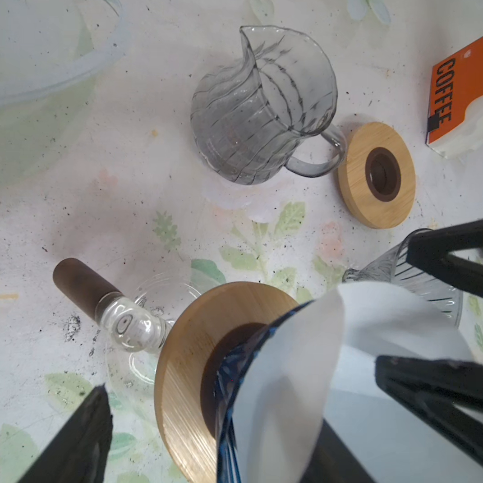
(1) fingertips—the spare wooden collar at (377, 174) distance? A rough figure will do. Answer in a sentence.
Solution: Measured from the fingertips, the spare wooden collar at (377, 174) is 37 centimetres away.
(2) Are my fingertips within 1 centimetre of the white paper coffee filter at (290, 383)?
Solution: No
